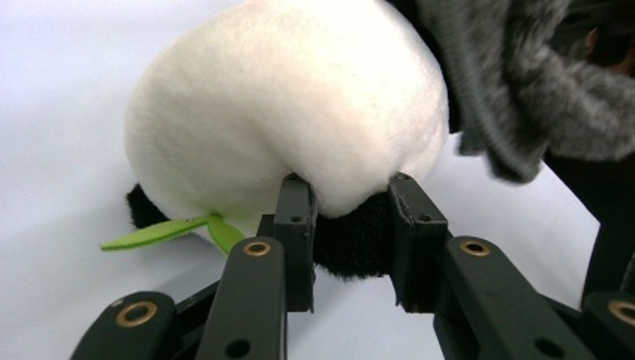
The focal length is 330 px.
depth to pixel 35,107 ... 16.2 cm
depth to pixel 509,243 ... 31.4 cm
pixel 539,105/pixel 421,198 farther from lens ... Pixel 539,105
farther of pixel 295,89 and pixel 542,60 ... Pixel 542,60
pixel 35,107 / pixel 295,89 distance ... 15.8 cm
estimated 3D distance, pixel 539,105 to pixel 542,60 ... 1.9 cm
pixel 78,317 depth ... 13.1 cm
